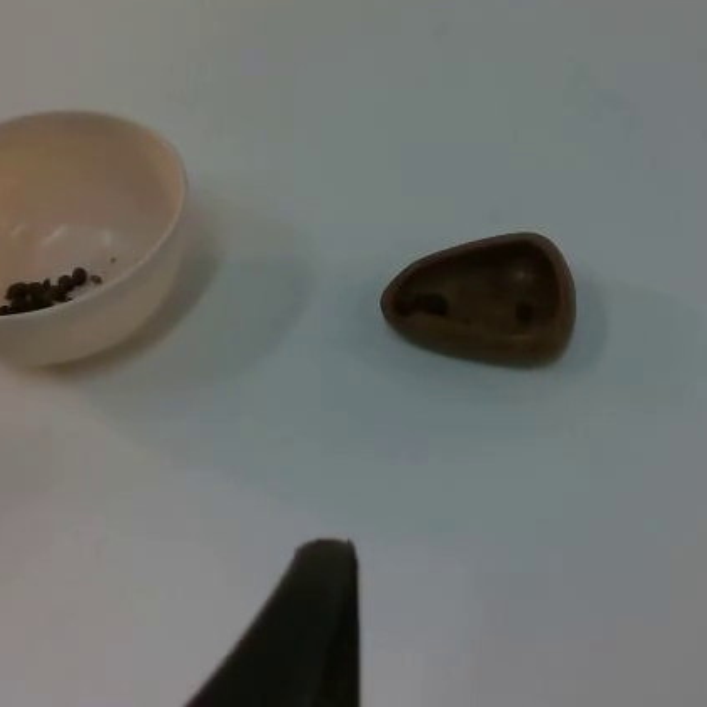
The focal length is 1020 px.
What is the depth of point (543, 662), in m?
0.397
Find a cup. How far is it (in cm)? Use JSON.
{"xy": [484, 299], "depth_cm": 51.6}
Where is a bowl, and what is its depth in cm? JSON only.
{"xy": [34, 234], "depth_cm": 55.4}
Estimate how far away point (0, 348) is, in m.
0.464
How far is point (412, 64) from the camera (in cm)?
66.0
